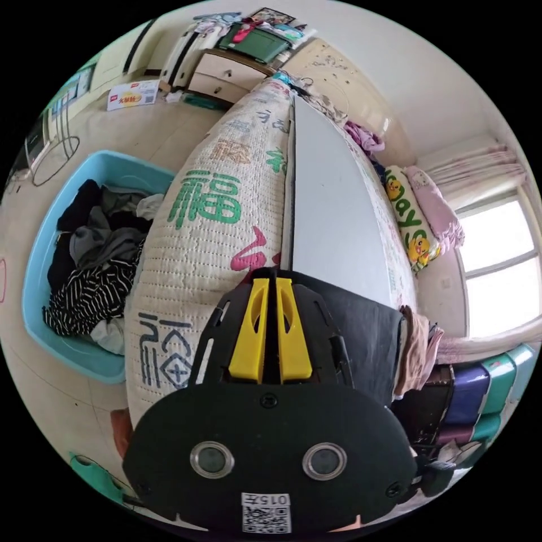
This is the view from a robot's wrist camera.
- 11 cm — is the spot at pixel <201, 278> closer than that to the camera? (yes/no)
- no
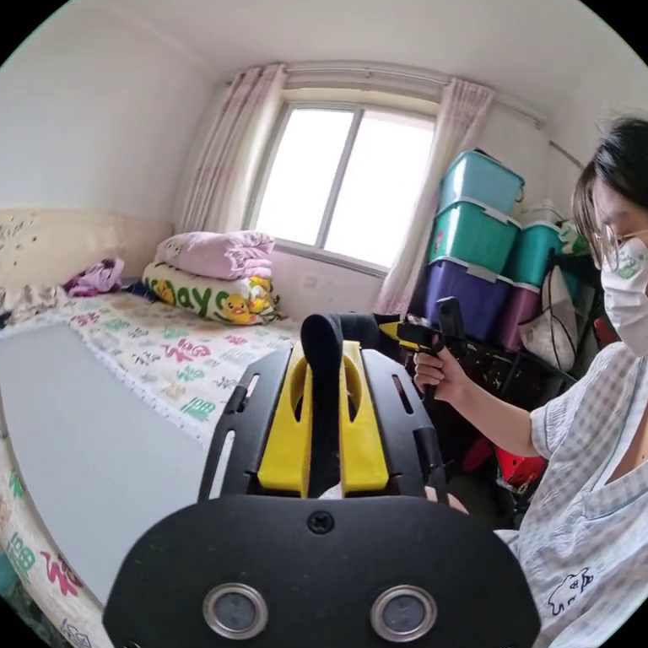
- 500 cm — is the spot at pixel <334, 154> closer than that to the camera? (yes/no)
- yes
